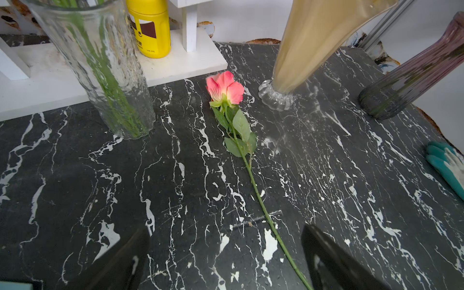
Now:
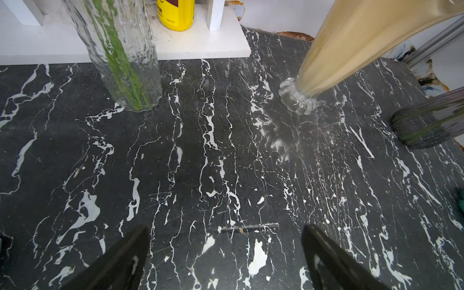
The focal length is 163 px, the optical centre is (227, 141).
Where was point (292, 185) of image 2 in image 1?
[286, 174]
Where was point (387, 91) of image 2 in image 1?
[350, 75]
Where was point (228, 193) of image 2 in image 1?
[232, 193]
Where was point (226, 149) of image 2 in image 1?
[223, 155]
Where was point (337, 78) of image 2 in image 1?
[306, 74]
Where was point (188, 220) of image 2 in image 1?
[202, 226]
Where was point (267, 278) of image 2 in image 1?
[281, 259]
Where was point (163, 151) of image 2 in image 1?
[166, 169]
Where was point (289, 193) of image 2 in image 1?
[285, 181]
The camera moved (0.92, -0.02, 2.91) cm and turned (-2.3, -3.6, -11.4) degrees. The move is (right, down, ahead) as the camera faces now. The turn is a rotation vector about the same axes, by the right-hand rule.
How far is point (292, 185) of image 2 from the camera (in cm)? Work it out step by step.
Match in image 1: (286, 174)
Lens distortion: small
Without the rotation = (286, 174) rotated by (2.3, 3.6, 11.4) degrees = (290, 180)
Disparity in y = 180 - 185 = -5 px, too small to triangulate
Estimated depth ~ 28.4 cm
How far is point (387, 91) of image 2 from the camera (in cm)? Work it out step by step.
Match in image 1: (350, 75)
Lens distortion: small
Without the rotation = (350, 75) rotated by (2.3, 3.6, 11.4) degrees = (381, 92)
Disparity in x = 381 - 387 = -6 px, too small to triangulate
Estimated depth ~ 46.5 cm
